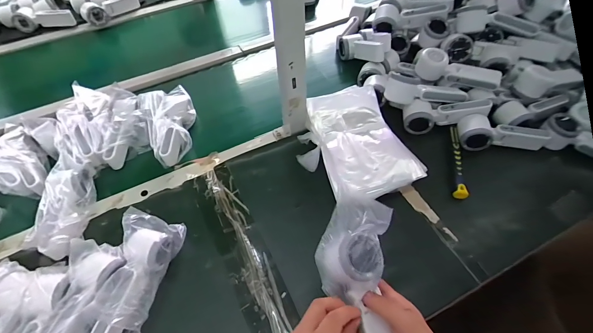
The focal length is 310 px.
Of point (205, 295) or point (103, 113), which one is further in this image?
point (103, 113)

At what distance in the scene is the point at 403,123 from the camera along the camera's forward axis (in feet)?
2.159

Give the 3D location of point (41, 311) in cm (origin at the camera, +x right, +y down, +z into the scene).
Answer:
(-36.3, 20.6, 44.4)

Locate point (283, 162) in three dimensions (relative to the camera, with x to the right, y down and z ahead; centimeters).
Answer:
(-2.5, -0.8, 61.1)

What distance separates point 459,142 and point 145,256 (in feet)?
1.949

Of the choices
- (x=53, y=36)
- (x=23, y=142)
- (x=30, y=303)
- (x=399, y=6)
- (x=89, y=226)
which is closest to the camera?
(x=30, y=303)

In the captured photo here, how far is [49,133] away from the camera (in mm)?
636

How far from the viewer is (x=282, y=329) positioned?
0.458 m

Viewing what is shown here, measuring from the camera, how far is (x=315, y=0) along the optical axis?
0.986m

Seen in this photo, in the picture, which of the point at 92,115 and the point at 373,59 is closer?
the point at 92,115

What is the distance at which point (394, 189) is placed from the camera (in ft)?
1.803

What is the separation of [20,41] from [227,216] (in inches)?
36.68

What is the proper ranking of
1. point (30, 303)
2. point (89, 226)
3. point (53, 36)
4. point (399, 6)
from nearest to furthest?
1. point (30, 303)
2. point (89, 226)
3. point (399, 6)
4. point (53, 36)

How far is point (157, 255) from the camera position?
18.82 inches

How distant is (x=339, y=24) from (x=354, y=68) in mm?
171

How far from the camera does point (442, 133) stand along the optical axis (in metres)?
0.626

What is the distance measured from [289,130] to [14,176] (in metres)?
0.534

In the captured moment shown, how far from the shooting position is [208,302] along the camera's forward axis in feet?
1.628

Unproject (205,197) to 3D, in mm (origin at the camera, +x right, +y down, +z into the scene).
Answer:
(-171, 58, 589)

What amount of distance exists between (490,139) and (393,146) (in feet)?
0.624

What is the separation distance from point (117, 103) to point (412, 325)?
26.84 inches

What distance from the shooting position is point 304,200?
577mm

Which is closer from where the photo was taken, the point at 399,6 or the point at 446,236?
the point at 446,236
